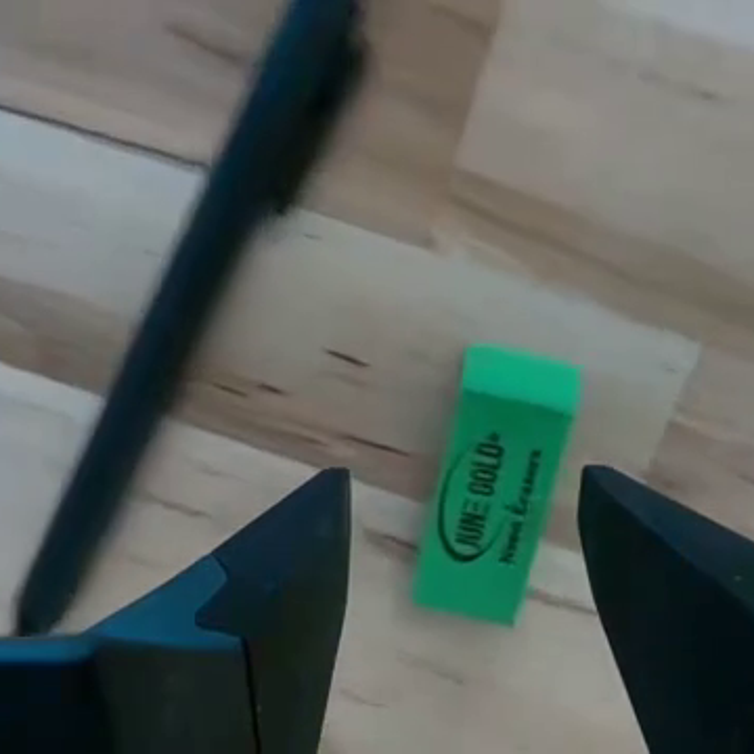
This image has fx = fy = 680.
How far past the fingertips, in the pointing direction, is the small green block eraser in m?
0.006m
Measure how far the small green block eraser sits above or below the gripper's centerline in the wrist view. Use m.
Down: 0.008m
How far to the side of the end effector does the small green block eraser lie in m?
Right: 0.005m
